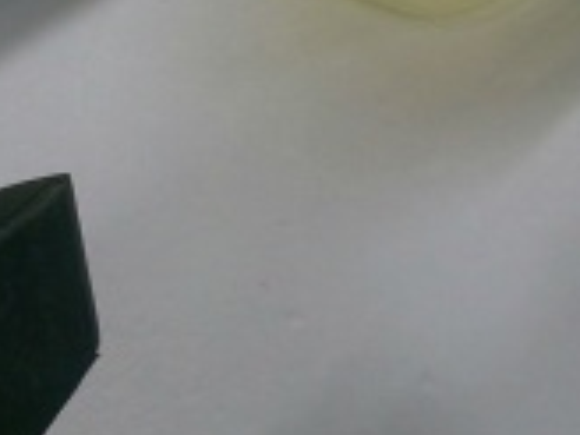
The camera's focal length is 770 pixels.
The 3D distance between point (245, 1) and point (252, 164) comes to 5.3 cm.
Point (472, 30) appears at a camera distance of 18.6 cm.
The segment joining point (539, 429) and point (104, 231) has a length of 9.6 cm.
